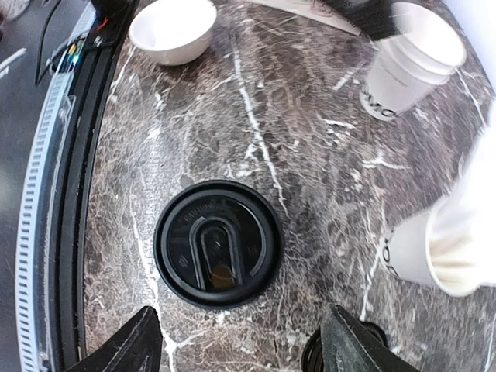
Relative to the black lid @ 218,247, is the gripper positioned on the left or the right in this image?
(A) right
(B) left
(A)
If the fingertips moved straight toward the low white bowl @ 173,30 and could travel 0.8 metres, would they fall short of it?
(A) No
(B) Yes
(A)
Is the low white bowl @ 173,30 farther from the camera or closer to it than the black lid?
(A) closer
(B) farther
(B)
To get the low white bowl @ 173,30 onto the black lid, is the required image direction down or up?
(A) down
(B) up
(A)
